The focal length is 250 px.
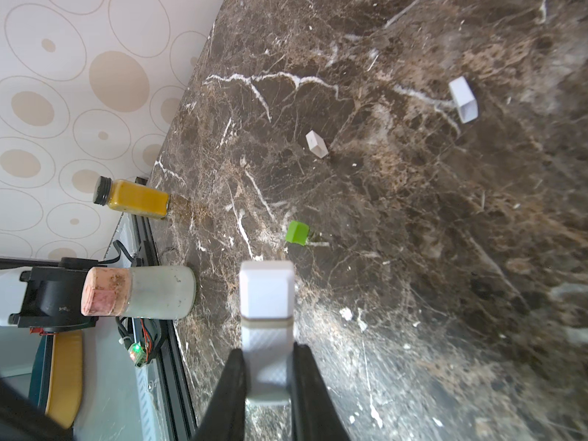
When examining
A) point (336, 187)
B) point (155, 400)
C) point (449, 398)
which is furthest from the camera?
point (155, 400)

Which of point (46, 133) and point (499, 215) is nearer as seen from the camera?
point (499, 215)

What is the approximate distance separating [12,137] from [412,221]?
0.667 metres

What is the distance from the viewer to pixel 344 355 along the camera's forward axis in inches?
6.92

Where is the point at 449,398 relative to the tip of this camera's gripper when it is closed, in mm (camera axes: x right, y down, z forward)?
(89, 37, 43)

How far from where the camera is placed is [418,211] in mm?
165

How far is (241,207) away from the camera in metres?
0.283

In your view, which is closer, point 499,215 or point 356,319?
point 499,215

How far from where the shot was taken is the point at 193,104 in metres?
0.434

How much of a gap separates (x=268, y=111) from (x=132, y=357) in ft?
1.229

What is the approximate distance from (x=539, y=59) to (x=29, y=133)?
69.6cm

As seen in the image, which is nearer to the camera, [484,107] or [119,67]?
[484,107]

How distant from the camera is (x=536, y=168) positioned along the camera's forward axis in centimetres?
13.5

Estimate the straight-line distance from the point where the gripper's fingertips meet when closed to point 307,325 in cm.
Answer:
10.9

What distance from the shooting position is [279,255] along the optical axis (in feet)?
0.758

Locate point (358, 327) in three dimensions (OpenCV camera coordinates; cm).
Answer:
(4.3, 6.8, 17.4)

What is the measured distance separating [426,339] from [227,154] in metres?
0.281

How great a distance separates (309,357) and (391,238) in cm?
10.8

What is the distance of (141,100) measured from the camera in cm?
49.7

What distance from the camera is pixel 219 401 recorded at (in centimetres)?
6.5

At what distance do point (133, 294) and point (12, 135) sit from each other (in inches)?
17.38

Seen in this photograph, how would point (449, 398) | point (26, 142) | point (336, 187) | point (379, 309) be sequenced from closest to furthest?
point (449, 398)
point (379, 309)
point (336, 187)
point (26, 142)

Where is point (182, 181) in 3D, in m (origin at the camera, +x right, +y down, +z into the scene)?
(-0.190, -0.062, 0.403)

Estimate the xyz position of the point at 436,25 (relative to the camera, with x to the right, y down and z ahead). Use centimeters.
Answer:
(9.7, -12.6, 18.0)

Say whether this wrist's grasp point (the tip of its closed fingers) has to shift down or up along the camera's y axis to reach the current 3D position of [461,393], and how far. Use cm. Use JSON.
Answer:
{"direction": "down", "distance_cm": 3.2}

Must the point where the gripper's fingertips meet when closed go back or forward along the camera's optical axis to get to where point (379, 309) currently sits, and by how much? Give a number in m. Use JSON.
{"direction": "forward", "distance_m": 0.073}

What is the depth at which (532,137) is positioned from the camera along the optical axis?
13.8cm
